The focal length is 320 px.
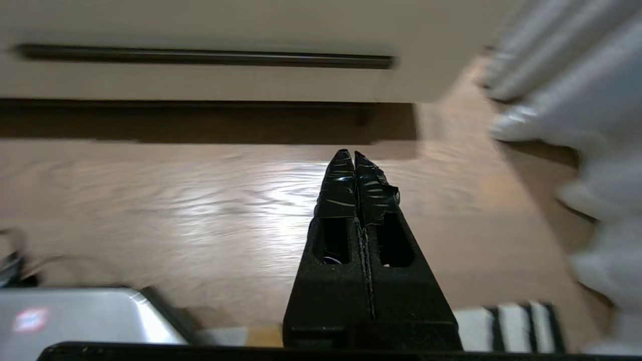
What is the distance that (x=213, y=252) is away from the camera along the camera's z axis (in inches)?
27.49

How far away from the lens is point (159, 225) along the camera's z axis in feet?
2.33

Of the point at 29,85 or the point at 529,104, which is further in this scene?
the point at 529,104

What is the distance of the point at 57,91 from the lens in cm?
59.3

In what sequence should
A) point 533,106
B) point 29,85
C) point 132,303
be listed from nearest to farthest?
point 132,303 < point 29,85 < point 533,106

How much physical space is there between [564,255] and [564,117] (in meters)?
0.31

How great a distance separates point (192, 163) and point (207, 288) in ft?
0.93

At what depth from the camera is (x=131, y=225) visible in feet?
2.32

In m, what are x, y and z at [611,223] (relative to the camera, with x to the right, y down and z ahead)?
(0.645, 0.093, 0.710)

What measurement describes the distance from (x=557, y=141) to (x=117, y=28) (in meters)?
0.93

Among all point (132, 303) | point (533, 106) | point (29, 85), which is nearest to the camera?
point (132, 303)

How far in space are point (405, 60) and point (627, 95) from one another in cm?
43.9

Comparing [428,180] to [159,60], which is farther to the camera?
[428,180]

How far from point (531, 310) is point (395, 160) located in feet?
1.43

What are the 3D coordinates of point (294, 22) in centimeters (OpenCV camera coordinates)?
(-3.8, -22.8, 46.3)

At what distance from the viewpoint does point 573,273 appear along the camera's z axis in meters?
0.71

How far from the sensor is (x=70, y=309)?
0.43m

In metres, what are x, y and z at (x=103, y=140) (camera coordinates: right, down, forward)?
(-0.516, -0.097, 0.763)

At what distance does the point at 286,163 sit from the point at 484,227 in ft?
1.59

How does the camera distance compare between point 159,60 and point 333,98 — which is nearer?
point 159,60

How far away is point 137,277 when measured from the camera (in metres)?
0.67

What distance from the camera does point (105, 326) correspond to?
421 mm

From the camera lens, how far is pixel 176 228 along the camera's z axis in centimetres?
71.0
